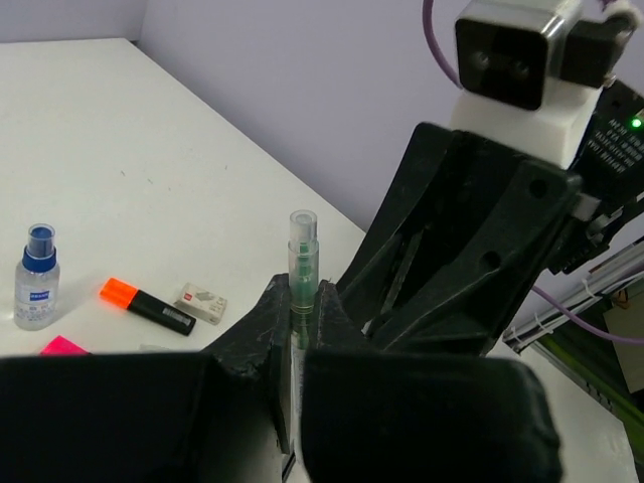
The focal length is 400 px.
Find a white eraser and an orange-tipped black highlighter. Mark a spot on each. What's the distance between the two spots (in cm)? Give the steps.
White eraser: at (199, 302), depth ~ 46.8 cm
Orange-tipped black highlighter: at (146, 305), depth ~ 43.4 cm
Gap across the image ~ 4.9 cm
Depth gap = 46.8 - 43.4 = 3.4 cm
Distance = sqrt(gap across the image**2 + depth gap**2) = sqrt(4.9**2 + 3.4**2) = 6.0 cm
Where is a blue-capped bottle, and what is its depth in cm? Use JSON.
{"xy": [37, 280], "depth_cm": 32.6}
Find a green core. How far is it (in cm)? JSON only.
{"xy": [302, 251], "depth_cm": 11.9}
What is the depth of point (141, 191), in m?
0.554
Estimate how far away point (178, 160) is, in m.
0.638
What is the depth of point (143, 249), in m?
0.495
